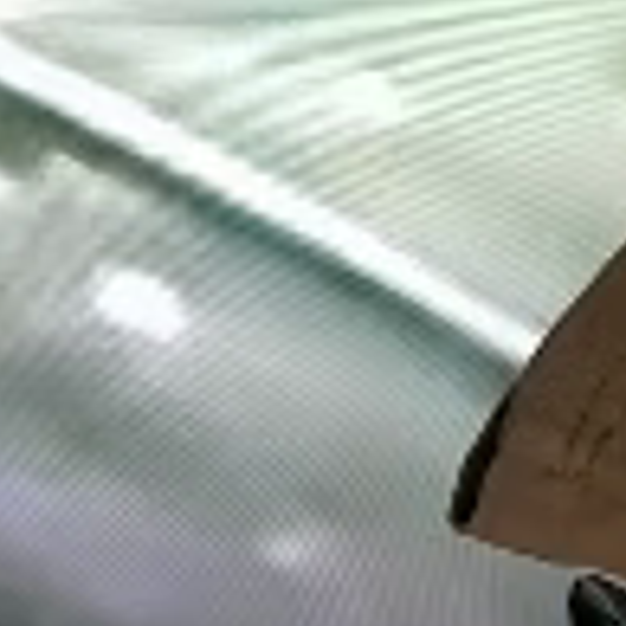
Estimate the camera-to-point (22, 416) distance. Roughly 27.4 cm.
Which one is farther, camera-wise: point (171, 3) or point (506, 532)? Point (506, 532) lies farther out.
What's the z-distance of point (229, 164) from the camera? I'd say 25.2 cm.
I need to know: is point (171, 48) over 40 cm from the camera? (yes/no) no
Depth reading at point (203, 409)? Looks like 27.5 cm.
